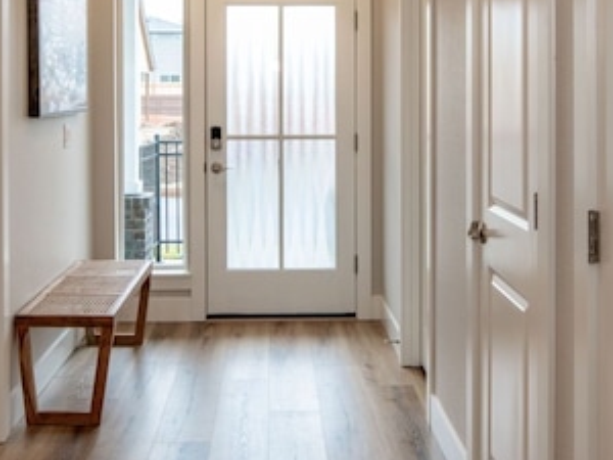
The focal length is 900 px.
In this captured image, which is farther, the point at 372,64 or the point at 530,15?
the point at 372,64

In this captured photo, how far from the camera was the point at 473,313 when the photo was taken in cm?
288

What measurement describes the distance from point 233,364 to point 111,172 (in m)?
1.46

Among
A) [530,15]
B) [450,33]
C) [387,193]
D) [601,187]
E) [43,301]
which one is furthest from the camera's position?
[387,193]

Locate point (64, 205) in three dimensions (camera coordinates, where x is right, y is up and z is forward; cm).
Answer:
(-124, 13, 459)

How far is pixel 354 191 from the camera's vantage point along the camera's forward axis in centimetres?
549

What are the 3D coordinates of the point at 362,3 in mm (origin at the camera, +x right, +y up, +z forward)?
(340, 1370, 5333)

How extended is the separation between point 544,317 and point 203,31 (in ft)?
12.3

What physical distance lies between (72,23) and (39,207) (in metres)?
1.01

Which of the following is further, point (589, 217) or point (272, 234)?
point (272, 234)

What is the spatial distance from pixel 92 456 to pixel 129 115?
8.69ft

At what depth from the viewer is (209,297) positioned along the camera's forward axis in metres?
5.55

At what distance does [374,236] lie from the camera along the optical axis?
5.52m

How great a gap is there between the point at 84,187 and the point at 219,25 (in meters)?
1.26

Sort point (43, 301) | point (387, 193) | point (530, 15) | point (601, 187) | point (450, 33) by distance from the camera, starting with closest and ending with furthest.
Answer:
point (601, 187), point (530, 15), point (450, 33), point (43, 301), point (387, 193)

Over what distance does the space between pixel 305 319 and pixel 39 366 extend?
6.10 feet

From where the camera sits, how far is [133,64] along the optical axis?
5.49 meters

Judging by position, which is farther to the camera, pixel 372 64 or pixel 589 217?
pixel 372 64

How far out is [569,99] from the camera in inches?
76.5

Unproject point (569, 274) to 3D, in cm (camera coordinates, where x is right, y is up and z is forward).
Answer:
(58, -10, 198)

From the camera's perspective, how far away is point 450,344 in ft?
11.2

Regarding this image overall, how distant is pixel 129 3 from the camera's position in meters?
5.43

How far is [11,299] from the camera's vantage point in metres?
3.65
